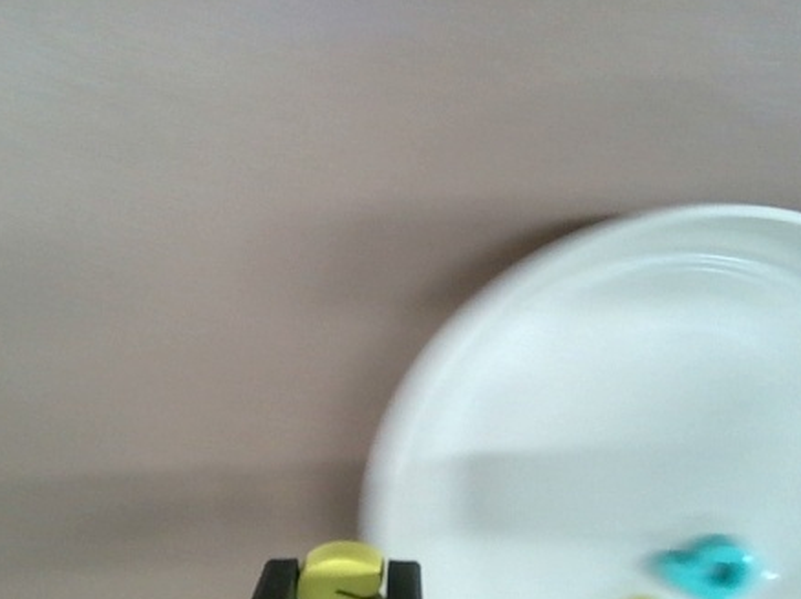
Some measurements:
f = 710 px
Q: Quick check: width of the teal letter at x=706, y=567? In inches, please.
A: Best guess: 1.2 in.
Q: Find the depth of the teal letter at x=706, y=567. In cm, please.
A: About 24.8 cm.
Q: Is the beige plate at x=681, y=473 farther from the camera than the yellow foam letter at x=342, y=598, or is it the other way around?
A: Looks like the beige plate.
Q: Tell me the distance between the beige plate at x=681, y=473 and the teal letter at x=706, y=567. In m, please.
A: Just about 0.038 m.
